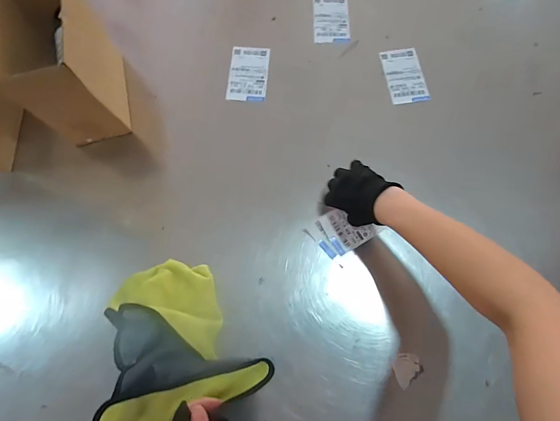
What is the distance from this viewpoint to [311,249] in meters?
0.558

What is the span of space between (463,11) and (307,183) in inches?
19.51

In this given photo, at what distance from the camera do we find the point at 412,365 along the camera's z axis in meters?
0.498

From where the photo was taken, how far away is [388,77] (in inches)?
25.41

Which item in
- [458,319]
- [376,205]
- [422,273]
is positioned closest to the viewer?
[376,205]

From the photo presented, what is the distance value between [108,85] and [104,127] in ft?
0.250

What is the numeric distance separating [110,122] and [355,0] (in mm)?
574

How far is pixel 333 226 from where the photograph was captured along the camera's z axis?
561 mm

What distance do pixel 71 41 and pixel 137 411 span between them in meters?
0.533

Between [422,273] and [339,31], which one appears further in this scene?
[339,31]

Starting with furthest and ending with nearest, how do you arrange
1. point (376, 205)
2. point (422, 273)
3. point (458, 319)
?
point (422, 273)
point (458, 319)
point (376, 205)

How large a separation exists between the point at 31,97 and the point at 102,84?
0.105 m

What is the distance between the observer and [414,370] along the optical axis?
19.54 inches

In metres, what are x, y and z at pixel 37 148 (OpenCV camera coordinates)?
(-0.472, -0.122, 0.683)

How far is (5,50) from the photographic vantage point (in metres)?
0.497

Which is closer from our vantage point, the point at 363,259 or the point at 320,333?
the point at 320,333

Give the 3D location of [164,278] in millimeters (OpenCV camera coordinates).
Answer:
(-171, 103, 518)

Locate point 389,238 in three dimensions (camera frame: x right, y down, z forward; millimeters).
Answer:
(193, 49, 566)

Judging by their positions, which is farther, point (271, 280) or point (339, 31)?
point (339, 31)

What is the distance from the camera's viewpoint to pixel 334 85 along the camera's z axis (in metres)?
0.715

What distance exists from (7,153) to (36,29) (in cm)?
23.8

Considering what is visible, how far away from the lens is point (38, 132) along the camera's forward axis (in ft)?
2.258

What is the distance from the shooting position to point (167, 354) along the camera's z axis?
49.7 cm
